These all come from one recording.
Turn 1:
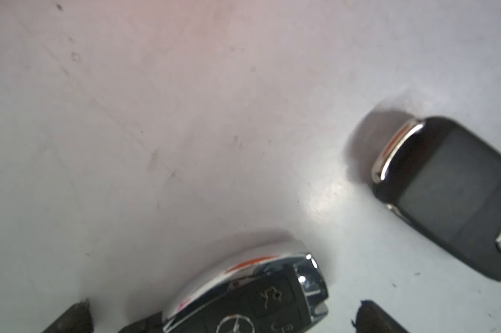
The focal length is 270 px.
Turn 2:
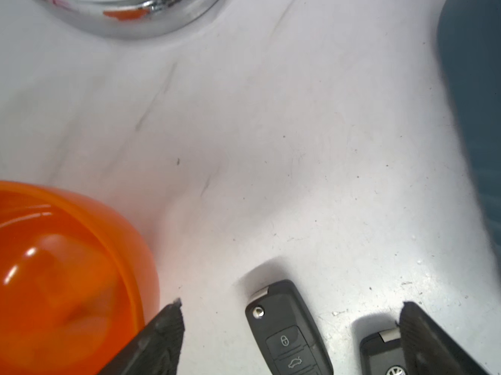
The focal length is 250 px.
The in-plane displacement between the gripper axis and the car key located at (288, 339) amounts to 0cm to the right and 6cm down.
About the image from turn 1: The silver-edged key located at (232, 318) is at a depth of 9cm.
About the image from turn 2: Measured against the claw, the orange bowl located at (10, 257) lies left.
